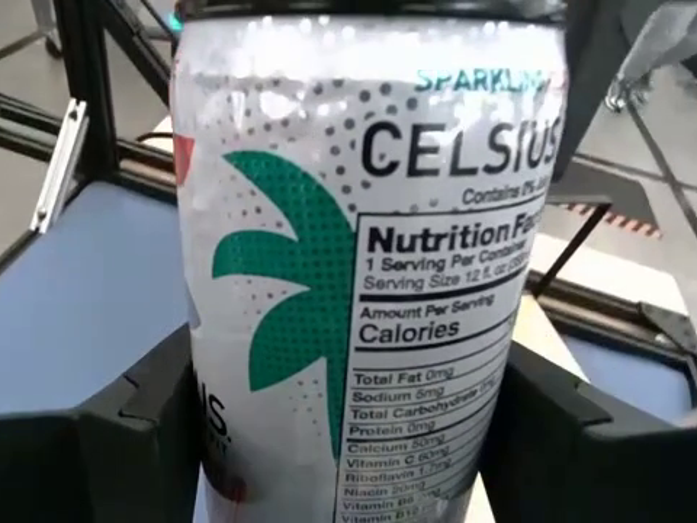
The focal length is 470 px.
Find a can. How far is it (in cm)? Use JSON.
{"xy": [368, 124], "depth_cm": 5.3}
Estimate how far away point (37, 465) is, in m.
0.048
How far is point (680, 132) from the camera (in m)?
2.980
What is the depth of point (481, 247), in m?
0.061
